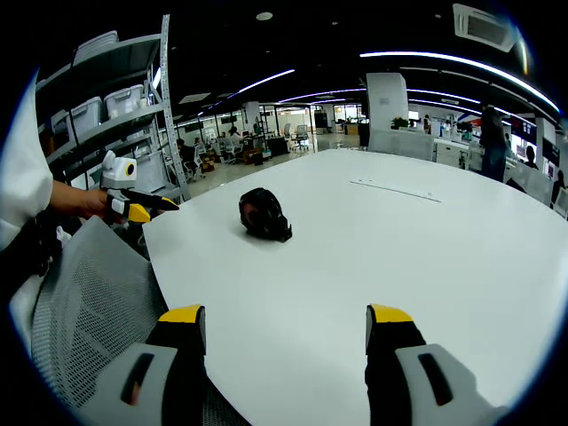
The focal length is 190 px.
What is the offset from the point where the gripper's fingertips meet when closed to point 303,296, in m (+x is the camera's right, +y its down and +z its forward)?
(0.017, 0.035, 0.095)

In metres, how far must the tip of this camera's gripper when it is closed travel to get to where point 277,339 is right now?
0.08

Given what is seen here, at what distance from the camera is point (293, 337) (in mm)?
171

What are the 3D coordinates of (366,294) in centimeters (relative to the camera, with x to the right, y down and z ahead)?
(9.8, 9.3, 20.6)

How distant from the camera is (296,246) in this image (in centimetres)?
31.5

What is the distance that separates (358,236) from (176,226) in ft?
1.47

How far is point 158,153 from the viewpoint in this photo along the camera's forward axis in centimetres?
97.4

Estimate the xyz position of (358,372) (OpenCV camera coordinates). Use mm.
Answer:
(67, 143, 123)

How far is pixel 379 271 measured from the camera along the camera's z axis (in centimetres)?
23.5

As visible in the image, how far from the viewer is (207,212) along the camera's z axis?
1.640 ft

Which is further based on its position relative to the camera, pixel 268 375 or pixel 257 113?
pixel 257 113

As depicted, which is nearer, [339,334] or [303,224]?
[339,334]

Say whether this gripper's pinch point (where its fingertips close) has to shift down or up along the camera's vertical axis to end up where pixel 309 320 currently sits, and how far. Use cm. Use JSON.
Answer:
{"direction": "down", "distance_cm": 5.1}

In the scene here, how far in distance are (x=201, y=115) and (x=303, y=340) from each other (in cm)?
621.2

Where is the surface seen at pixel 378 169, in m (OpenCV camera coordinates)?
(0.359, -0.196, 0.661)

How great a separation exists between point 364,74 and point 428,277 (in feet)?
18.86

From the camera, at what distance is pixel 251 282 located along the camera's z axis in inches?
9.90

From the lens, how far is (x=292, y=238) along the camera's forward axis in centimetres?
33.7

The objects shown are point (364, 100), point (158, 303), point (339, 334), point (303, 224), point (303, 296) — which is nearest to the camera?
point (339, 334)

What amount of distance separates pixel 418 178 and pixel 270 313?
2.124ft

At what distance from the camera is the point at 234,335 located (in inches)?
6.96

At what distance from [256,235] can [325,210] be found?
0.537 feet

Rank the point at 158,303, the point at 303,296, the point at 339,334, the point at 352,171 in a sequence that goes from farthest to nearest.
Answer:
the point at 352,171 → the point at 158,303 → the point at 303,296 → the point at 339,334

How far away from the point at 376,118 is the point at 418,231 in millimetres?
5260

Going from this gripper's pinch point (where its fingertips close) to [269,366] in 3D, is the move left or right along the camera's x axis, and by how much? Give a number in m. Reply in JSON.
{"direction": "left", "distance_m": 0.022}

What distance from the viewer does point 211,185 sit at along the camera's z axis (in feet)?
10.98

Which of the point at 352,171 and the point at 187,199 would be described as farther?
the point at 187,199
